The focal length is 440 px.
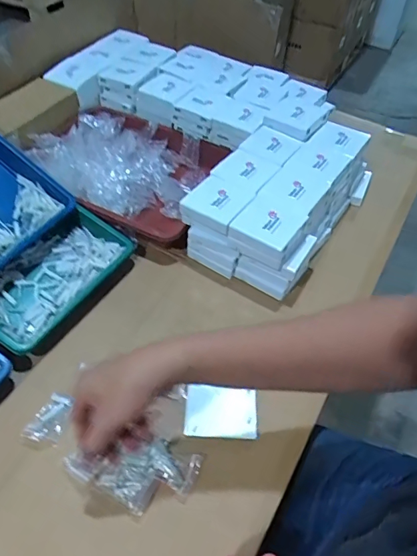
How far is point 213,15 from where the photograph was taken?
960 millimetres

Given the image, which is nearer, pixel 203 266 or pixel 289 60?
pixel 203 266

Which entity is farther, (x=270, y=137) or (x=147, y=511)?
(x=270, y=137)

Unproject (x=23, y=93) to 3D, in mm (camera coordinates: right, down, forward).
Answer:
(-331, -330, 793)

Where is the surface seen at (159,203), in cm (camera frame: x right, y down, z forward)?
(-8.4, -12.8, 75.9)

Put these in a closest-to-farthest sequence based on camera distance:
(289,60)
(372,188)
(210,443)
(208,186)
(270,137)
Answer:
(210,443)
(208,186)
(270,137)
(372,188)
(289,60)

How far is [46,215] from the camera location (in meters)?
0.68

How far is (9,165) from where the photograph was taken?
0.68 m

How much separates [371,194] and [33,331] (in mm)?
810

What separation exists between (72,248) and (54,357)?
8.49 inches

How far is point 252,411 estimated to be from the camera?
54.2 cm

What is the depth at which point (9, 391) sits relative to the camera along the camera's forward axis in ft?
1.82

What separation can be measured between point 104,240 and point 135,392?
0.34m

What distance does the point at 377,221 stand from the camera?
1.14 metres

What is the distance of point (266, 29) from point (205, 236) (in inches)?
19.93

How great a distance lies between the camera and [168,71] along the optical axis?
0.86 meters

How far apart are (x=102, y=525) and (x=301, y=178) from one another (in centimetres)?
52.3

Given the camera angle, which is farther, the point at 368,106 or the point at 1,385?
the point at 368,106

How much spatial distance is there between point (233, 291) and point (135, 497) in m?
0.32

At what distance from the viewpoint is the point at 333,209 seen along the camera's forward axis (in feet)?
2.40

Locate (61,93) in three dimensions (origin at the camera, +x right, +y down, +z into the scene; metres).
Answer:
(-0.267, -0.337, 0.809)

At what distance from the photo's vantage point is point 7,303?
2.013 ft

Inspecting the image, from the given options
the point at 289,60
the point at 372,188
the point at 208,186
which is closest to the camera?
the point at 208,186
